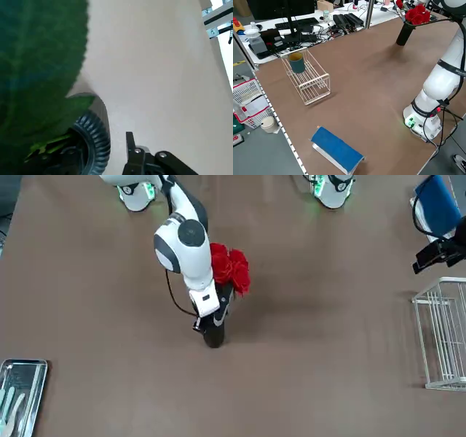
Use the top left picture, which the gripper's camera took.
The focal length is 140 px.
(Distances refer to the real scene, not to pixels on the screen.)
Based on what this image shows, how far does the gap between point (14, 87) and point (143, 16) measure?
1.040 ft

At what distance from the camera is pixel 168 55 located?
1.207 ft

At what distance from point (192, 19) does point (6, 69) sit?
442mm

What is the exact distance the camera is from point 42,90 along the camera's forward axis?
0.24m

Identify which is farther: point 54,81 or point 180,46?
point 180,46

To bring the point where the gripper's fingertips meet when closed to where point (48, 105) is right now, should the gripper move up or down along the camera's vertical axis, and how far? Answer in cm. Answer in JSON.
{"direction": "up", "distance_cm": 2.8}

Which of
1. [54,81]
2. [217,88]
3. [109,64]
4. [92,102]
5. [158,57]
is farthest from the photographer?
[217,88]

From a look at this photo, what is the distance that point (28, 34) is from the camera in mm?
246

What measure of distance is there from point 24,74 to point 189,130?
41.1 centimetres

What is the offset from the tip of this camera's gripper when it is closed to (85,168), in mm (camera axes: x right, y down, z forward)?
(-22, 23, -21)

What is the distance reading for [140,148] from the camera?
0.11m

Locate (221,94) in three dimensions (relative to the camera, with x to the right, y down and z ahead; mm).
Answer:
(306, 19, 409)

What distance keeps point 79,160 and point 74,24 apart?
0.28 meters

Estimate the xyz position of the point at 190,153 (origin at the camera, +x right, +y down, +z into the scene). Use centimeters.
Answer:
(20.3, 18.3, 39.0)

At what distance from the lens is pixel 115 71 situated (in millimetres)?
337

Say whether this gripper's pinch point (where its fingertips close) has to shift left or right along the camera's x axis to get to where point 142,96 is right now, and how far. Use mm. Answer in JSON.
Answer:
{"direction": "right", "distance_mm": 73}

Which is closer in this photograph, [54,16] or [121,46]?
[54,16]

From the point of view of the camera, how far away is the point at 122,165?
34.7 cm

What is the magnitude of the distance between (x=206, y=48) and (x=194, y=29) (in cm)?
6.5

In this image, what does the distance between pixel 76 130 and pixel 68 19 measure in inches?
10.07

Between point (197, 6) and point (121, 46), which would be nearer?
point (121, 46)

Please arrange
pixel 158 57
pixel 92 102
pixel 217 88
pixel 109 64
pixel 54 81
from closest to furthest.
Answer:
pixel 92 102 < pixel 54 81 < pixel 109 64 < pixel 158 57 < pixel 217 88

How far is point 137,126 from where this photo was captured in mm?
353

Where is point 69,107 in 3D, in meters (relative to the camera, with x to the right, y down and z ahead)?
(-0.054, 0.021, 0.158)

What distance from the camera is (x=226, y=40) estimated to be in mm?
408

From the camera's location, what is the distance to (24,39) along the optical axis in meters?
0.24

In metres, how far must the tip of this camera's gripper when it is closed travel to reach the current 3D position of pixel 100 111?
0.03
